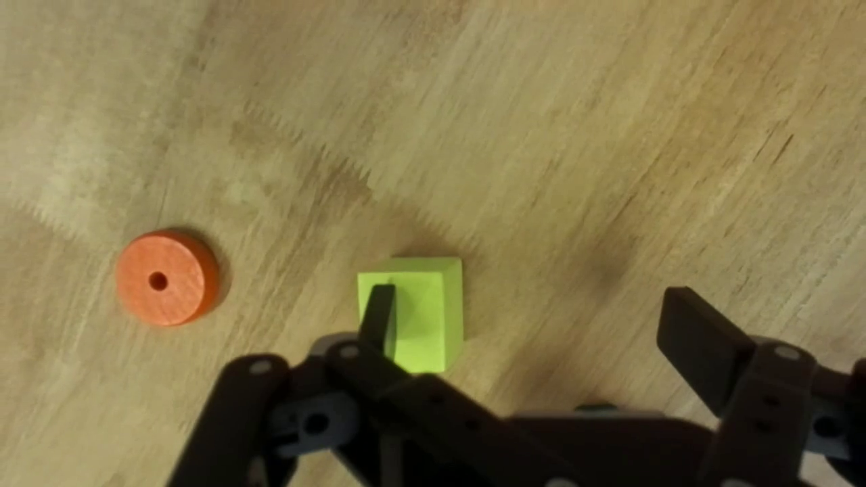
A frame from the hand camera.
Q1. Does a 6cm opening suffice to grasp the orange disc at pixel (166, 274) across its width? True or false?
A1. true

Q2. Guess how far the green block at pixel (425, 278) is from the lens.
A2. around 15.8cm

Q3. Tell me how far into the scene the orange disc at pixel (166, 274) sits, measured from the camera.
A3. around 18.6cm

